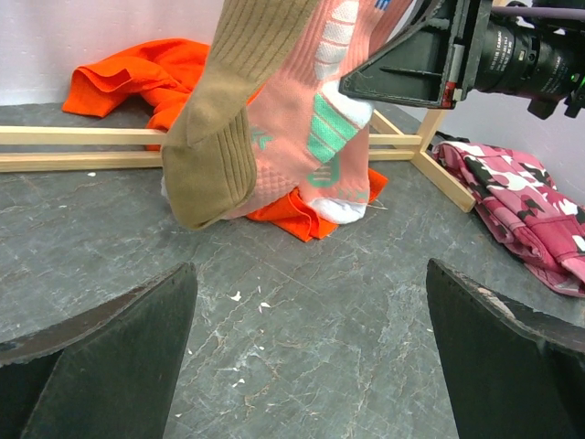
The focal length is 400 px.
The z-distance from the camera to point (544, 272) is 19 inches.
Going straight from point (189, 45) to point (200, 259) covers 14 inches.
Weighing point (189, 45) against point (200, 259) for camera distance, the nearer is point (200, 259).
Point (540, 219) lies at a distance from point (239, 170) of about 17 inches.
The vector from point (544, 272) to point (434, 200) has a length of 7 inches.
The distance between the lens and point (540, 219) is 20 inches.
